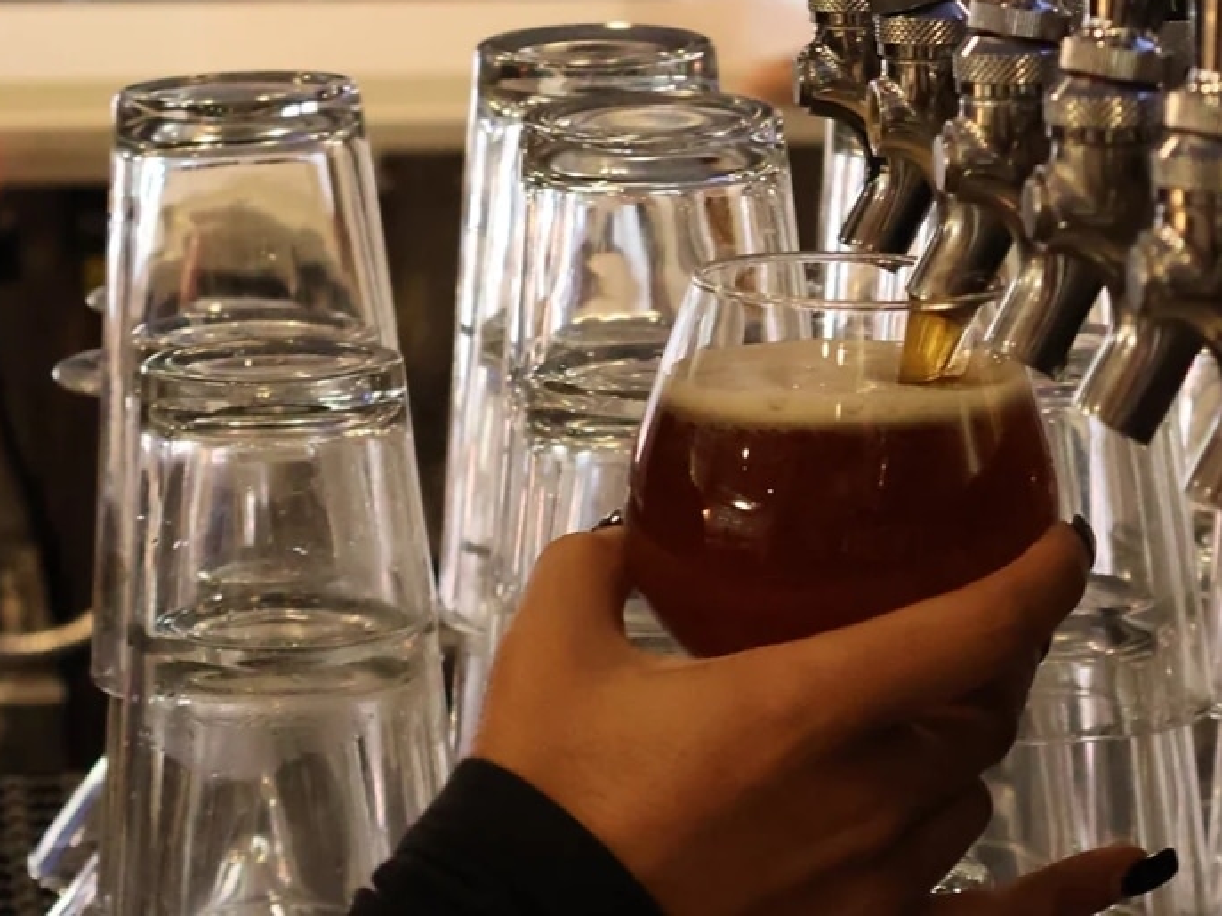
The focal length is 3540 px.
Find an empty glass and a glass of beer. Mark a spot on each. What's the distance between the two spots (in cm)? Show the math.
Empty glass: pixel (223, 255), depth: about 90.1 cm
Glass of beer: pixel (822, 456), depth: about 65.3 cm
Gap across the image: about 15.5 cm
Depth gap = 90.1 - 65.3 = 24.8 cm
Distance = sqrt(gap across the image^2 + depth gap^2) = sqrt(15.5^2 + 24.8^2) = 29.2 cm
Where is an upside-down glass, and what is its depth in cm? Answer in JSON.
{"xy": [609, 305], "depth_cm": 84.5}
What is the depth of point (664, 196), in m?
0.83
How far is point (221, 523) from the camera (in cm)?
78.9
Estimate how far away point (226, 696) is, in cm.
77.6
